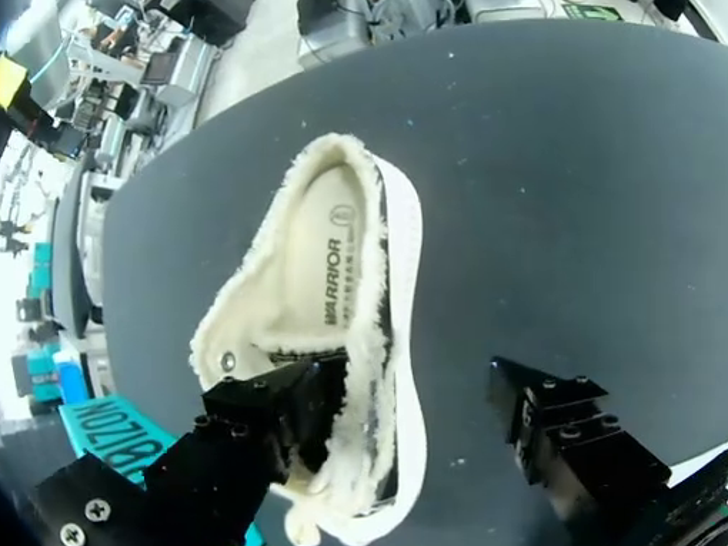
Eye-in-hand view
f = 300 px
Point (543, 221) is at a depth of 5.9 inches.
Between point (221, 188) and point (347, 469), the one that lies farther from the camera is point (221, 188).
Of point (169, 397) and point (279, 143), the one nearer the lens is point (279, 143).
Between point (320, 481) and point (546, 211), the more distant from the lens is point (546, 211).
